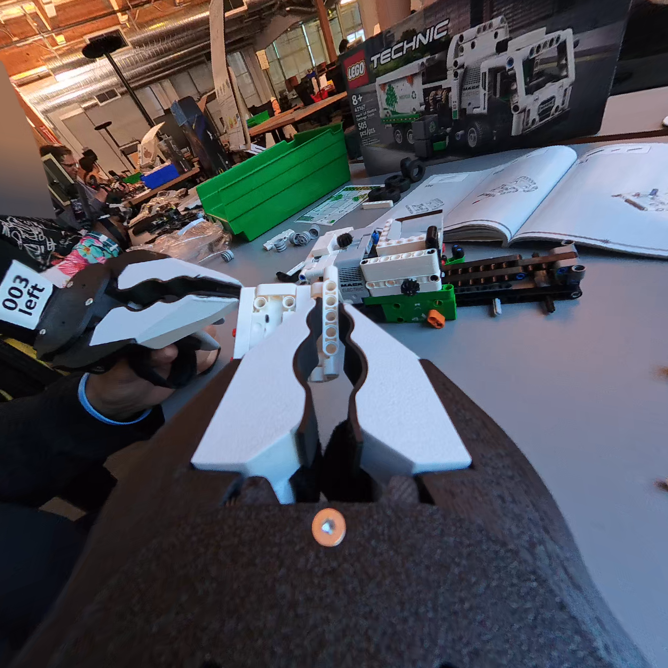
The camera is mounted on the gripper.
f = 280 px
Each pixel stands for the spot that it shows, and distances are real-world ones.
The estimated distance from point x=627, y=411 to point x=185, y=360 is 27.3 cm.
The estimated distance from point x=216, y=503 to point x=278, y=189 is 56.7 cm.
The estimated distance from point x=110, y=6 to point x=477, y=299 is 819.1 cm.
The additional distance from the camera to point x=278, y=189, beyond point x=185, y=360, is 31.4 cm.
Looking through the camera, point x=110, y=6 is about 478.0 cm away.
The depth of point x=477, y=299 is 22.3 cm.
